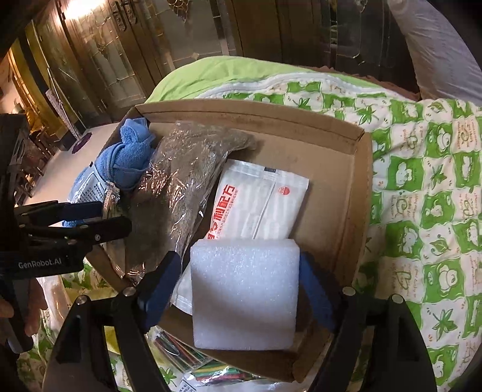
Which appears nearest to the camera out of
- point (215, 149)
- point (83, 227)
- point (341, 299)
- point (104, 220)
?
point (341, 299)

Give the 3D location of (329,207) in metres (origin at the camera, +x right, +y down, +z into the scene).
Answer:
(0.077, 0.004, 0.145)

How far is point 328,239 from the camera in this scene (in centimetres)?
13.7

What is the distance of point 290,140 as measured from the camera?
175 millimetres

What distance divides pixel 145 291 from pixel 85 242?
0.230 ft

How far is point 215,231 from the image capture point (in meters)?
0.136

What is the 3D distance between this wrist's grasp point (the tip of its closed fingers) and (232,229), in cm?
1.9

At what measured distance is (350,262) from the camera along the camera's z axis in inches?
4.05

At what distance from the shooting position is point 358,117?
134 mm

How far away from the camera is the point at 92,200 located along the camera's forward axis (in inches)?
6.79

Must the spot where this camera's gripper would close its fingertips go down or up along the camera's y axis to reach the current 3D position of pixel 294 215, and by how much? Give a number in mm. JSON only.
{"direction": "up", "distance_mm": 28}

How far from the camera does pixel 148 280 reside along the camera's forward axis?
7.8 centimetres

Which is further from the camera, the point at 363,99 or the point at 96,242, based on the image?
the point at 363,99

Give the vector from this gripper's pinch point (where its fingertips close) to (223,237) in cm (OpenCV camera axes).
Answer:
(-1.2, -1.2, 0.4)

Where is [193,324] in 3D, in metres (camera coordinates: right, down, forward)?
(-0.029, 0.078, 0.100)

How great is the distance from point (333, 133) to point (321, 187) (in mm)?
52

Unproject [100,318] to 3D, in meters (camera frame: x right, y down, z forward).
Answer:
(-0.059, 0.049, 0.051)

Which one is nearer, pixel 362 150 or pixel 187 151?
pixel 362 150

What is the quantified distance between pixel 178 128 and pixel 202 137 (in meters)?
0.046

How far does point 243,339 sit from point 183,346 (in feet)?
0.187

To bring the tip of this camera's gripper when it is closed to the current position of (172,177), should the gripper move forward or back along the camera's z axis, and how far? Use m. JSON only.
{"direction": "forward", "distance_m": 0.028}

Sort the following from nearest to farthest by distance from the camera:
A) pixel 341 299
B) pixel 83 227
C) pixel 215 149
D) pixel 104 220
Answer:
pixel 341 299, pixel 83 227, pixel 104 220, pixel 215 149

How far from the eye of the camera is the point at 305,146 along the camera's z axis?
169 millimetres

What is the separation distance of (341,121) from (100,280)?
11.60 inches

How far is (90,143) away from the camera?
134.9cm

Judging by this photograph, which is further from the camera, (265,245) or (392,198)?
(392,198)

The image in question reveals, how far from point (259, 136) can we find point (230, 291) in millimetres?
148
